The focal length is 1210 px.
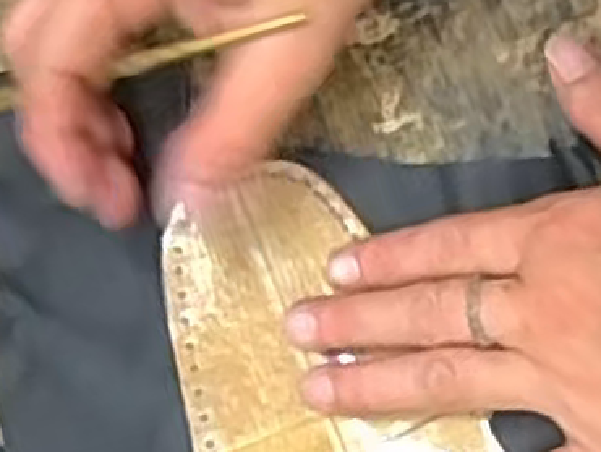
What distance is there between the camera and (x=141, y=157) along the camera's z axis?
354mm

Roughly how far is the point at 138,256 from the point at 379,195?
7.5 cm

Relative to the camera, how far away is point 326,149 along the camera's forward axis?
1.189ft

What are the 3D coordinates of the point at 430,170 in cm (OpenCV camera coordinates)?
(3.8, -1.6, 35.2)

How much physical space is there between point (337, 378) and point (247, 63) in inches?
3.49

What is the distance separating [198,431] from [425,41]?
0.136m

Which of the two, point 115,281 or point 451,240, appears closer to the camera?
point 451,240

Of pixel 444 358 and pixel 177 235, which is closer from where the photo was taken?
pixel 444 358

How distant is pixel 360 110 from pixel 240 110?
6.5 cm

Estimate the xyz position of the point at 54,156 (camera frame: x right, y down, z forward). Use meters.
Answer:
(-0.061, -0.017, 0.309)

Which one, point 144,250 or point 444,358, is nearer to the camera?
point 444,358

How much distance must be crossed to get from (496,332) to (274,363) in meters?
0.069

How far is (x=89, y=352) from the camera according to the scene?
0.356m

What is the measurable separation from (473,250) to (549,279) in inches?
1.16

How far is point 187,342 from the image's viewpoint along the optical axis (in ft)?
1.145

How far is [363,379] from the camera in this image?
32.7cm

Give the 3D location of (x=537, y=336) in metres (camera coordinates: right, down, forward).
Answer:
(0.060, 0.028, 0.302)

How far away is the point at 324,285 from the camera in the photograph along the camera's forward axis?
348 mm

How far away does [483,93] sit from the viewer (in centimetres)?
36.2

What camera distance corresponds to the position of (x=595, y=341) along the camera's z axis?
0.956 ft

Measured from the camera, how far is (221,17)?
0.310 m
